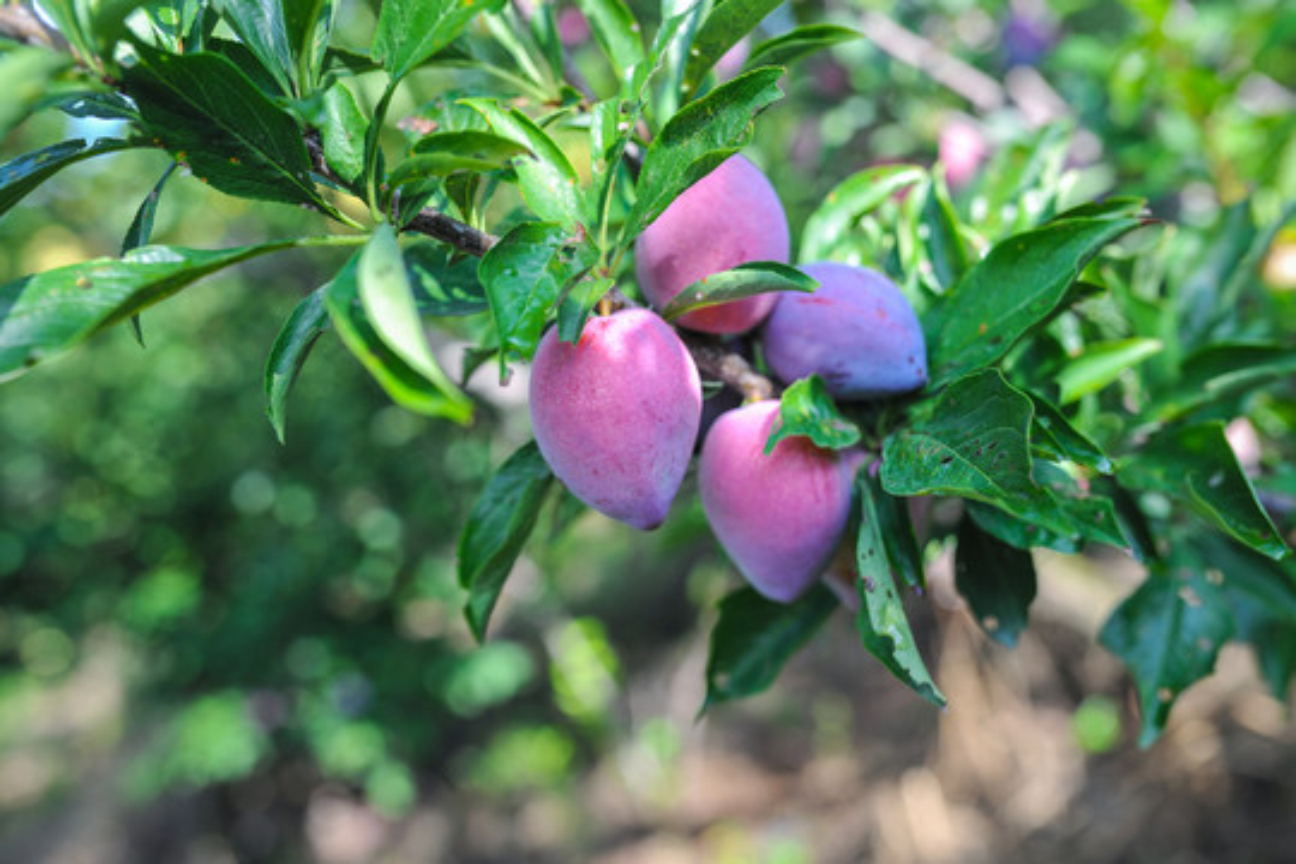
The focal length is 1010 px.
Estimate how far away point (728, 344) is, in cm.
31.6
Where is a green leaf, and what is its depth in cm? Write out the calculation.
Location: (884, 603)
Endpoints: (855, 478), (930, 702)
Size in pixels = sqrt((930 - 855)**2 + (702 - 478)**2) = 236 px
Physical size ~ 5.9 cm
Depth = focal length * physical size / size in pixels = 1010 * 5.9 / 236 = 25.2 cm
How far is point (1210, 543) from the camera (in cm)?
37.0
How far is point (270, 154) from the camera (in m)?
0.240
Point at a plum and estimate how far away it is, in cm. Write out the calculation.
Location: (618, 414)
Endpoints: (603, 318), (634, 526)
Size in pixels = sqrt((634 - 603)**2 + (526 - 318)**2) = 210 px
Physical size ~ 5.4 cm
Depth = focal length * physical size / size in pixels = 1010 * 5.4 / 210 = 26.0 cm
